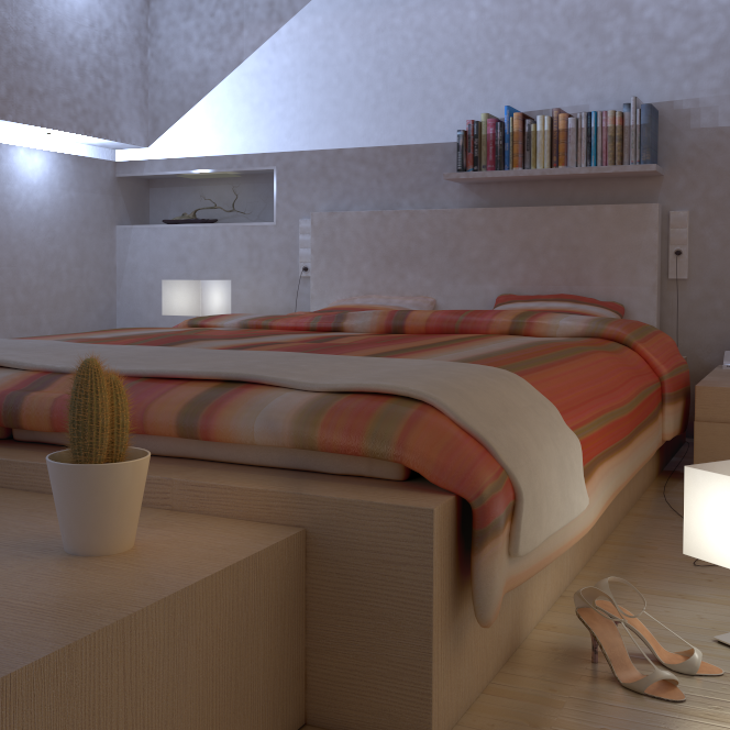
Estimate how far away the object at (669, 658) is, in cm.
175.7
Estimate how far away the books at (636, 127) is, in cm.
408.9
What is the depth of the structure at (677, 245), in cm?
412.9
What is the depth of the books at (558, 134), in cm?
421.6
